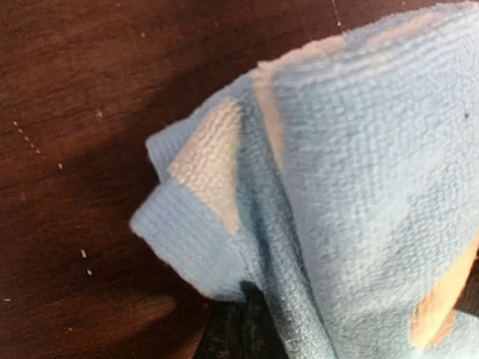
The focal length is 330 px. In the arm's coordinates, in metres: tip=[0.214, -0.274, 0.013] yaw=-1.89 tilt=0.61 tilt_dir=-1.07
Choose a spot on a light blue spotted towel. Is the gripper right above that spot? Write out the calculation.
Light blue spotted towel: pixel (326, 183)
Spot straight below the gripper: (232, 296)
Offset right in the image ~ -0.003 m
Offset up in the image ~ 0.044 m
Image right, in the arm's axes = (cos(yaw), sin(yaw)) = (cos(-1.89), sin(-1.89)) = (-0.314, -0.949)
Image up, in the arm's axes = (-sin(yaw), cos(yaw)) = (0.949, -0.314)
Move = offset right * image right + offset up * image up = -0.003 * (-0.314, -0.949) + 0.044 * (0.949, -0.314) = (0.043, -0.011) m
Target = tip + move = (0.214, -0.274) + (0.043, -0.011) = (0.257, -0.285) m
Length of the move = sqrt(0.043**2 + (-0.011)**2) = 0.044 m
Lined up (within 0.02 m)? 0.044 >= 0.02, so no
